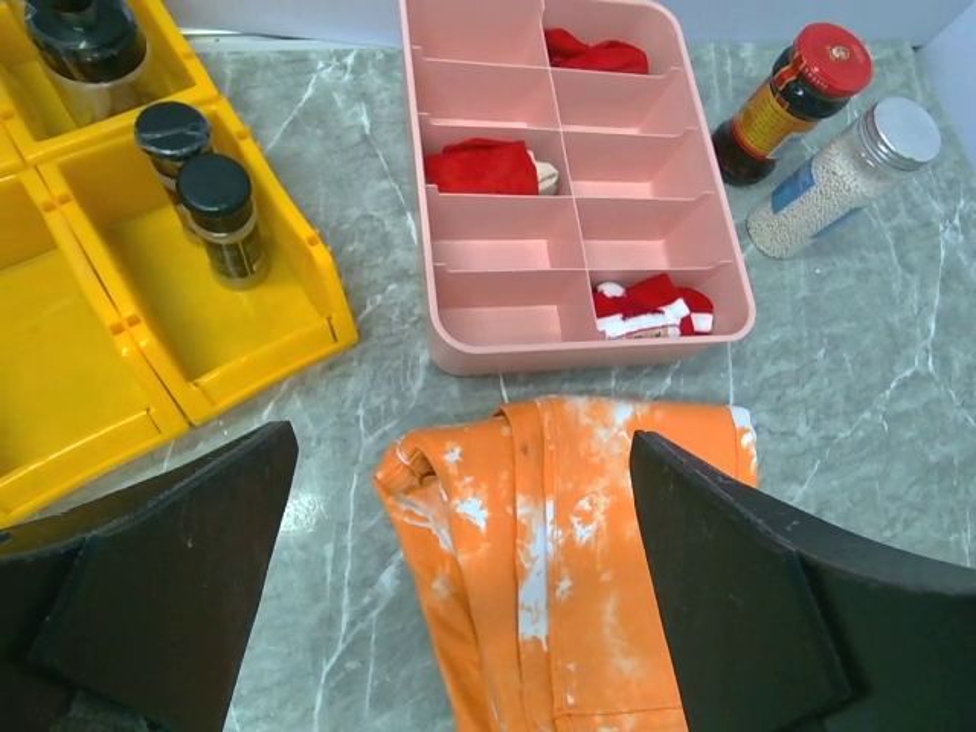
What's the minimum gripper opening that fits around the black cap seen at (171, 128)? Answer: Roughly 0.039 m.
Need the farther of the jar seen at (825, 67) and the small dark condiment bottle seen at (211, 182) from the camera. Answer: The jar.
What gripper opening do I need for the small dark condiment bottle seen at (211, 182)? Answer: Roughly 0.039 m.
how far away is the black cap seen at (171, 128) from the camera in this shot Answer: Roughly 0.344 m.
